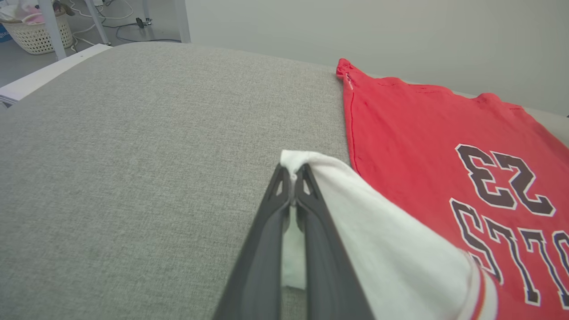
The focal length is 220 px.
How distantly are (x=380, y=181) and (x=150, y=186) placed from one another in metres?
0.192

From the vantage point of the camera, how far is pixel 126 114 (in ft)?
0.720

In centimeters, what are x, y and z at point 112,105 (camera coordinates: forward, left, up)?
(22.9, 18.6, 5.1)

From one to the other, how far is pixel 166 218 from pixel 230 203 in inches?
1.81

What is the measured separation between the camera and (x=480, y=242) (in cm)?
16.9

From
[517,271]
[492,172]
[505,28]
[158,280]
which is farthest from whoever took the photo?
[505,28]

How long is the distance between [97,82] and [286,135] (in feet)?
0.801

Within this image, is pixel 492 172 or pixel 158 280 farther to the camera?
pixel 492 172

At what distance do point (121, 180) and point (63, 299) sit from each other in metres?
0.083

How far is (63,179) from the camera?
0.164 m

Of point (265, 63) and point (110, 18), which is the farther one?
point (110, 18)

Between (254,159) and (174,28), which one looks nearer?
(254,159)

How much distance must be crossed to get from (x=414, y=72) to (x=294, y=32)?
33.4cm

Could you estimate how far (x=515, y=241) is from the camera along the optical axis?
0.172 metres

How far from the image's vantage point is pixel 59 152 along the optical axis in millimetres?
181

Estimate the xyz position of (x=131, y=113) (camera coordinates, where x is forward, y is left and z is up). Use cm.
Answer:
(22.1, 15.9, 4.0)

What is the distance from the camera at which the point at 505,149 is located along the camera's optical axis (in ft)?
0.847

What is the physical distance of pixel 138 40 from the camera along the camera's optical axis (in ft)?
3.757

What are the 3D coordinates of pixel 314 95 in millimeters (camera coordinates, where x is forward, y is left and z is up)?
(281, -39, 74)

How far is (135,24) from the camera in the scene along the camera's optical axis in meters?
1.299

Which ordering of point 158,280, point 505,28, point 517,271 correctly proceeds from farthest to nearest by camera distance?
point 505,28
point 517,271
point 158,280

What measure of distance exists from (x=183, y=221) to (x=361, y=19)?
563mm

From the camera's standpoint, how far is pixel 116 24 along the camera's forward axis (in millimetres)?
1273
